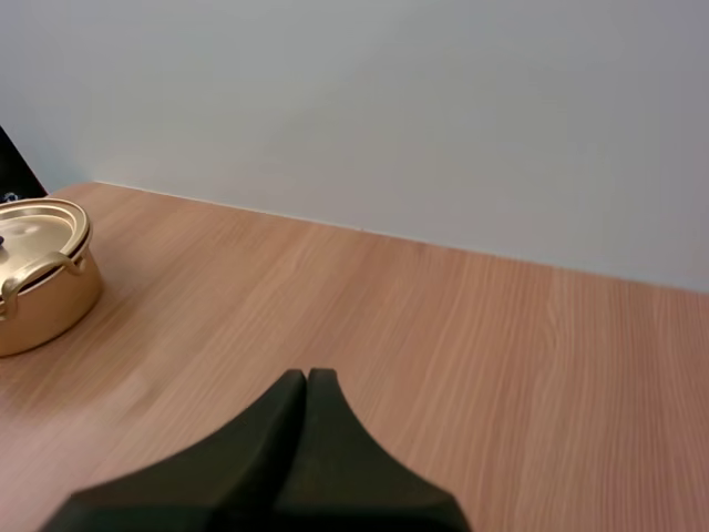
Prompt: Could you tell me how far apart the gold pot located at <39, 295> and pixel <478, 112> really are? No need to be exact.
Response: Around 40 centimetres.

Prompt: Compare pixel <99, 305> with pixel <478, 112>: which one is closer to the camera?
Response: It's pixel <478, 112>.

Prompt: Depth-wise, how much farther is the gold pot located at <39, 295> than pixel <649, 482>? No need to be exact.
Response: Around 9 centimetres, I think.

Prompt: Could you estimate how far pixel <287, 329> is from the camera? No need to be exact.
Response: 38 centimetres from the camera.

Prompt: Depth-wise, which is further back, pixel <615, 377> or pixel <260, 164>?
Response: Pixel <260, 164> is deeper.

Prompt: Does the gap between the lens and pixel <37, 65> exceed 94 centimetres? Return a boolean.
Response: false

